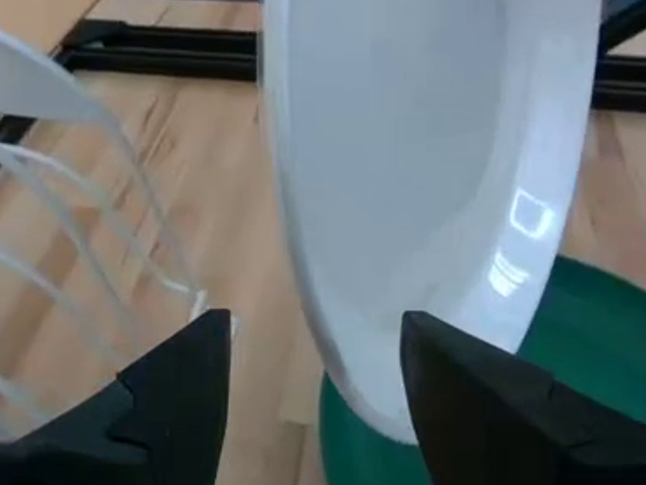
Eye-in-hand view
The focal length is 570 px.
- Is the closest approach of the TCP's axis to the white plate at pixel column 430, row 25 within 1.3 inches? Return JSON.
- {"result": false}
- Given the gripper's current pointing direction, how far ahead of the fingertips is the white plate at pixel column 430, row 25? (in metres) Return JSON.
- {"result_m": 0.096}
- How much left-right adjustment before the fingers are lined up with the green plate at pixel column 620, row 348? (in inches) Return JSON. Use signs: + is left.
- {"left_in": -8.7}
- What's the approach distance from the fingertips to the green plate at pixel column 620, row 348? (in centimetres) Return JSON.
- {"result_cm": 22.2}
